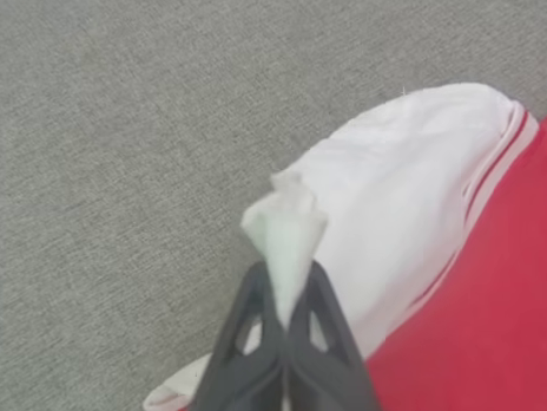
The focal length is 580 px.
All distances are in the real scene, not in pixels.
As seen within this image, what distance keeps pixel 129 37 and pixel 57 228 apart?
103mm

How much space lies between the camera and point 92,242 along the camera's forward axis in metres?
0.221

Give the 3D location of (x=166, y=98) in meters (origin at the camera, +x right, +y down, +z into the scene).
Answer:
(-0.045, -0.046, 0.256)

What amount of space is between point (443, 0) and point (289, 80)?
0.091m

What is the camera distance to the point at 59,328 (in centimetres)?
20.4

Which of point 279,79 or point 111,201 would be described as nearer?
point 111,201

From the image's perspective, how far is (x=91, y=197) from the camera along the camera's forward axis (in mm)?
231

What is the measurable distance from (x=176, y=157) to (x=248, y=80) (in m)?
0.050

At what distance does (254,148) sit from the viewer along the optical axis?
240 mm

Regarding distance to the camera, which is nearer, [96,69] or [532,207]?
[532,207]

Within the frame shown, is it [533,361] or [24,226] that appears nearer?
[533,361]

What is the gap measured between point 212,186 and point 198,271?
1.43 inches

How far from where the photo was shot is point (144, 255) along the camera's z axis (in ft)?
0.713

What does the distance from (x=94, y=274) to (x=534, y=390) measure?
161 mm

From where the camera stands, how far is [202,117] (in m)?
0.249

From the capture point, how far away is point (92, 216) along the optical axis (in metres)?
0.227

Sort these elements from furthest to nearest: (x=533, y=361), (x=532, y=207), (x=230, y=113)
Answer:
1. (x=230, y=113)
2. (x=532, y=207)
3. (x=533, y=361)

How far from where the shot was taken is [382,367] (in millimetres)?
192

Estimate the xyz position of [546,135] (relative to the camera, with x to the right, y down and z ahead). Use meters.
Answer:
(0.115, -0.030, 0.237)

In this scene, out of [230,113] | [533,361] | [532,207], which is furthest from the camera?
[230,113]

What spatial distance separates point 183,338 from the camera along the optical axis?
0.201 metres

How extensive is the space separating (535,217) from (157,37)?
18.6 cm

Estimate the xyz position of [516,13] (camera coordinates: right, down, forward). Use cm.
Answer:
(11.8, -9.3, 27.7)
